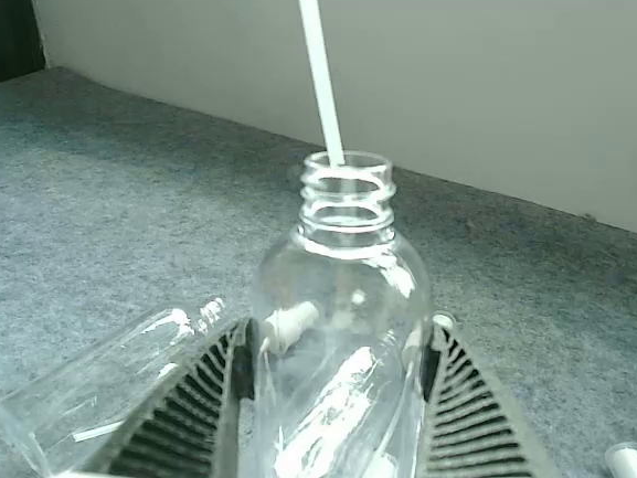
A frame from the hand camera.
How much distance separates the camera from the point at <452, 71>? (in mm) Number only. 432
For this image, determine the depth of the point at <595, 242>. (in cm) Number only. 39.2
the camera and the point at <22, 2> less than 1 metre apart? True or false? True
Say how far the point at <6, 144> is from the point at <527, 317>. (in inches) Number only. 19.3
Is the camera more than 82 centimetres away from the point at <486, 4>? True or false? False
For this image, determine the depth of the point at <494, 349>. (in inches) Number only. 11.5
